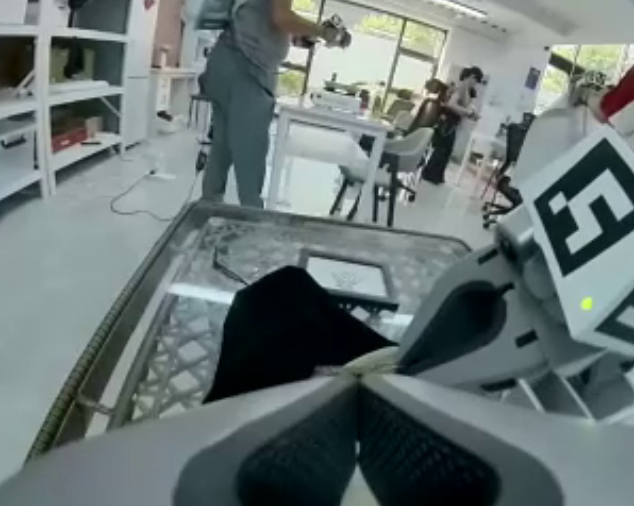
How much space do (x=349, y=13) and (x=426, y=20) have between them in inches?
46.68

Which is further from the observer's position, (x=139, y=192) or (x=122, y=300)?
(x=139, y=192)

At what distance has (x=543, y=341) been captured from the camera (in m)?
0.141

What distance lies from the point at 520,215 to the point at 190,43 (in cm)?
551.0

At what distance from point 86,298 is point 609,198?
5.178 ft

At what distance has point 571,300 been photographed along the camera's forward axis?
0.382ft

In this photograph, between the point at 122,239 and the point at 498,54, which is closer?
the point at 122,239

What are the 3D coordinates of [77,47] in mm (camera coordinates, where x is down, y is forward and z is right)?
(-1247, 1560, -1556)

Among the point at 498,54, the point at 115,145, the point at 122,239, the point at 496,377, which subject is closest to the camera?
the point at 496,377

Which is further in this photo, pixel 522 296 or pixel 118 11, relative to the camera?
pixel 118 11

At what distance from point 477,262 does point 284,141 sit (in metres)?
1.520

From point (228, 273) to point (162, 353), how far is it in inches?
5.91

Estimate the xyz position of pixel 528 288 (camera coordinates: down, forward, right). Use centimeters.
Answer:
(2.2, 15.6, 11.6)

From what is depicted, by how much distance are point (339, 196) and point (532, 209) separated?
2.258m

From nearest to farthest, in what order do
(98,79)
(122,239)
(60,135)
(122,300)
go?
(122,300) → (122,239) → (60,135) → (98,79)

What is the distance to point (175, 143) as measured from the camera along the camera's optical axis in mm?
3143

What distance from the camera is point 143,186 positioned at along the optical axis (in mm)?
2155

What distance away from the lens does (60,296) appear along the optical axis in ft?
3.879

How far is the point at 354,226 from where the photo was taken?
2.237 feet

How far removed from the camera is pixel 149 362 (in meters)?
0.324

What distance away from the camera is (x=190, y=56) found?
13.990 feet

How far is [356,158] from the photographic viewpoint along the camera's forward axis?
67.08 inches

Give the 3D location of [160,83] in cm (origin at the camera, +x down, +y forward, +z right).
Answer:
(-182.9, 311.9, -177.3)
